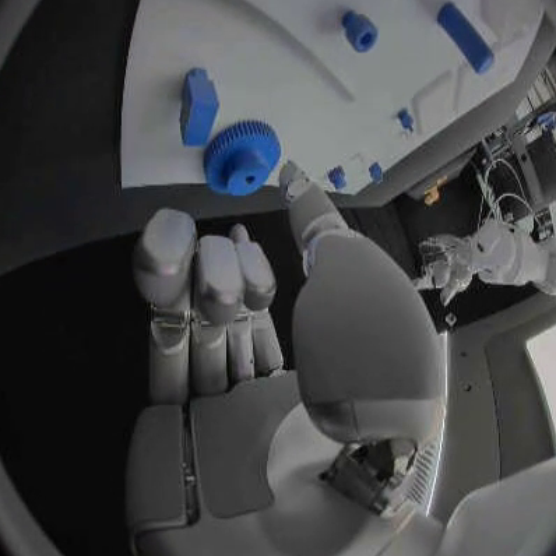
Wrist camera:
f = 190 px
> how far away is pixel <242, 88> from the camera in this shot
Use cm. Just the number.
8.5
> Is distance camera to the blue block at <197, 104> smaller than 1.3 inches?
no
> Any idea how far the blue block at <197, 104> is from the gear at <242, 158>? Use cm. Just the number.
5.6
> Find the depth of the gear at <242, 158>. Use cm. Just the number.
11.4
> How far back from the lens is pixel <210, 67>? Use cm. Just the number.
6.6
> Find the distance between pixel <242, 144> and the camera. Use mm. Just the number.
110
